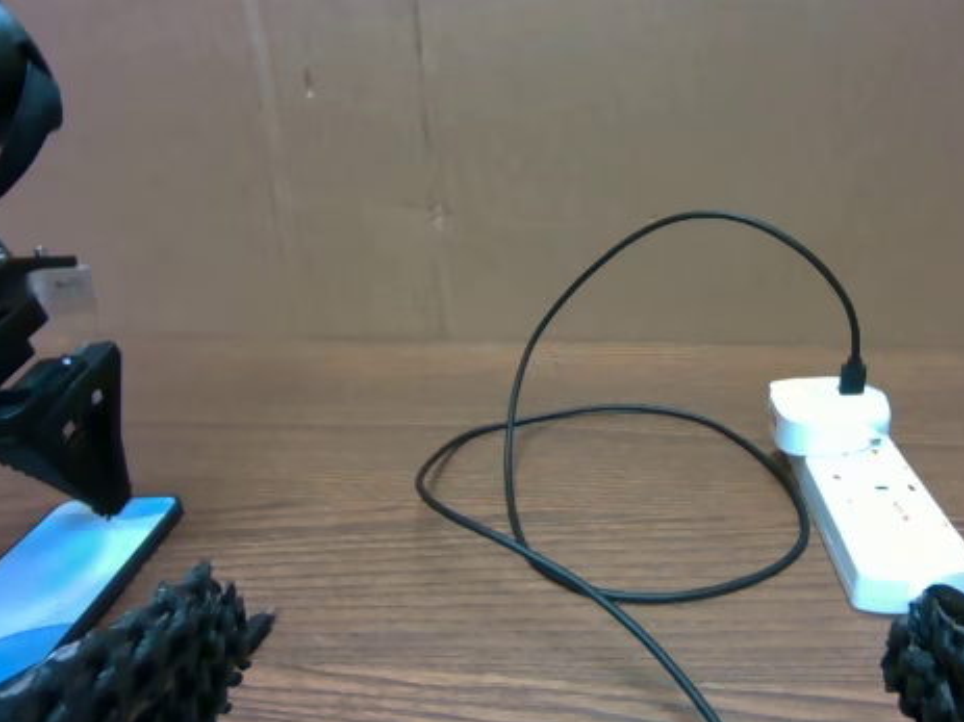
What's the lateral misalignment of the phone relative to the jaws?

27.9 centimetres left

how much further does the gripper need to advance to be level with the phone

19.0 centimetres

